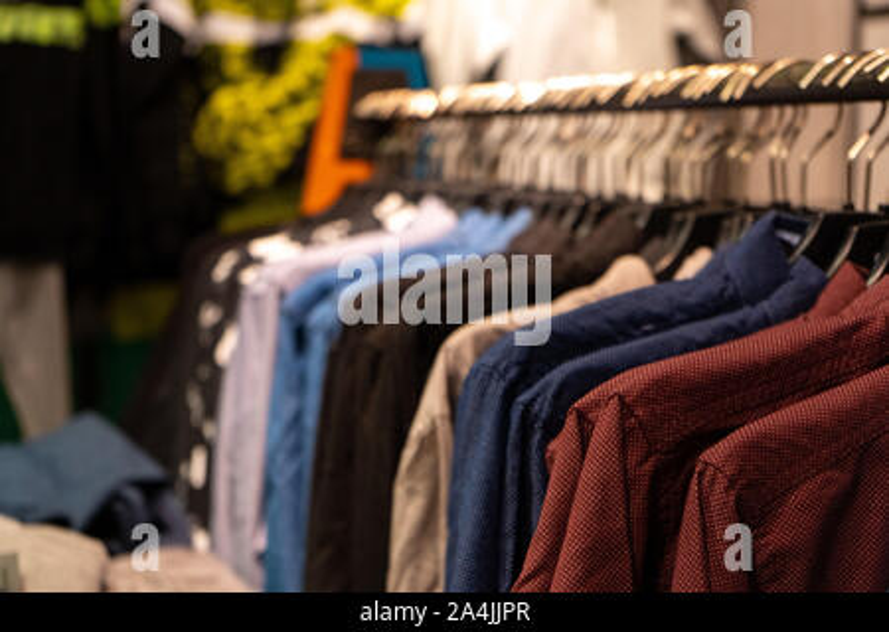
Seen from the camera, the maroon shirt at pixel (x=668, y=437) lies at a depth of 127.5 centimetres.
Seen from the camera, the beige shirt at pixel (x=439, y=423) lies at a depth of 152.4 centimetres.
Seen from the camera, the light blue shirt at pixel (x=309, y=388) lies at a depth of 183.2 centimetres.
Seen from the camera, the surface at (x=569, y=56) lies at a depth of 267.3 centimetres.
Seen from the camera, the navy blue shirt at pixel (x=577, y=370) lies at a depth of 134.7 centimetres.
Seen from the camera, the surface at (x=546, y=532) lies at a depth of 130.9 centimetres.
